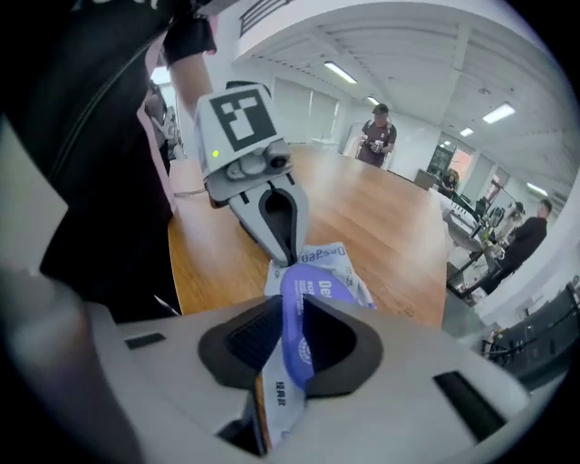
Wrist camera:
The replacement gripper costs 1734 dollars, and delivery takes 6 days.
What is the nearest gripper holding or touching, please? A purple and white printed soft packet
What is the Euclidean distance between the spot at (219, 227) and the pack near (331, 264)? Answer in a sentence. I get 7.8 inches.
Give me the range from the camera to the spot at (337, 217). Answer in a sentence. The depth is 11.1 inches.
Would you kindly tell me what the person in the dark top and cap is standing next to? The far end of the wooden table
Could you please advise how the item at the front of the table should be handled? Grip gently to avoid crushing it
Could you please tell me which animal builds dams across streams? The beaver
What's the depth of the spot at (288, 130) in this frame? Answer in a sentence. It's 162.2 inches away.
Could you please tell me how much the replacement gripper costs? The replacement gripper costs 1734 dollars.
How far off is the pack near (331, 264) from whoever took this picture? Answer in a sentence. The camera is 6.5 inches from the pack near (331, 264).
